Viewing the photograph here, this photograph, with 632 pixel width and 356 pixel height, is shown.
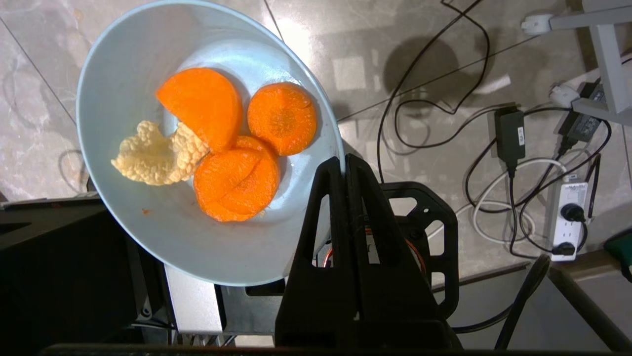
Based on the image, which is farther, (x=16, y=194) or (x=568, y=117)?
(x=16, y=194)

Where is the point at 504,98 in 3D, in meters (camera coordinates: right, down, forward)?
(0.406, -0.176, 0.696)

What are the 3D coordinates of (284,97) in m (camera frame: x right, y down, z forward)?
(-0.015, -0.036, 0.141)

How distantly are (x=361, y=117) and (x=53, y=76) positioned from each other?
78.1 cm

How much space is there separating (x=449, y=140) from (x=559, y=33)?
0.958 ft

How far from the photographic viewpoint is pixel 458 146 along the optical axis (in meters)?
0.75

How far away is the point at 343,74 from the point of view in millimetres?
714

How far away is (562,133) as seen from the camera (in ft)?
2.27

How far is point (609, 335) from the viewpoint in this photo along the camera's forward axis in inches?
25.45

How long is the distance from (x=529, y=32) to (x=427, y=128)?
261mm

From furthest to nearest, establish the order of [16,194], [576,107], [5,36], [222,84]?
1. [16,194]
2. [5,36]
3. [576,107]
4. [222,84]

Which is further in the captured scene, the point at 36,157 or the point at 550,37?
the point at 36,157

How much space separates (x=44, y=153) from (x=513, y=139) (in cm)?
120.5

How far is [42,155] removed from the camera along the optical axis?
87.9 cm

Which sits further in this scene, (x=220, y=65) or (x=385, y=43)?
(x=385, y=43)

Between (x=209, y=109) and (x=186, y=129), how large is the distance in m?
0.02

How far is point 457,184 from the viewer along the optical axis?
781 mm

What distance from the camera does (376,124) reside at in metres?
0.75

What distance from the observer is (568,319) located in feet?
2.20

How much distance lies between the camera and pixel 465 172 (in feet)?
2.52

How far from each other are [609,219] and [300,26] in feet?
2.86

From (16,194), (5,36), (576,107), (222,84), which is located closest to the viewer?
(222,84)

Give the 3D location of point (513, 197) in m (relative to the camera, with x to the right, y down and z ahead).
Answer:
(0.476, 0.046, 0.777)
